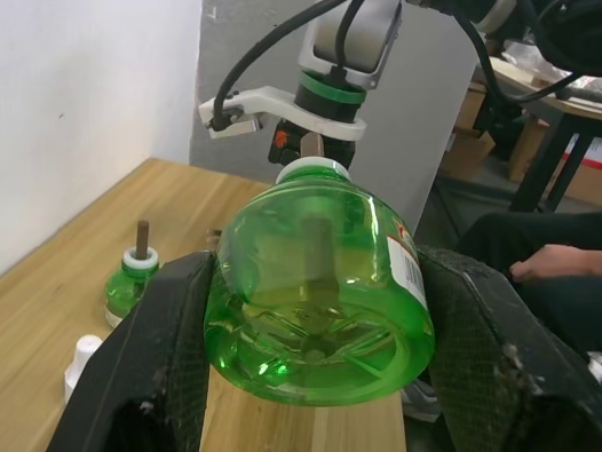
[INFO] less depth (the point at x=24, y=158 vs the point at x=14, y=444): the point at x=14, y=444
[INFO] est. distance the point at x=200, y=197 to the point at x=316, y=197: 15.1 inches
[INFO] the point at x=316, y=197 camera range: 3.6 inches
[INFO] d(the point at x=14, y=444, the point at x=597, y=224): 43.0 inches
[INFO] distant one of the point at x=597, y=224, the point at x=420, y=307: the point at x=597, y=224
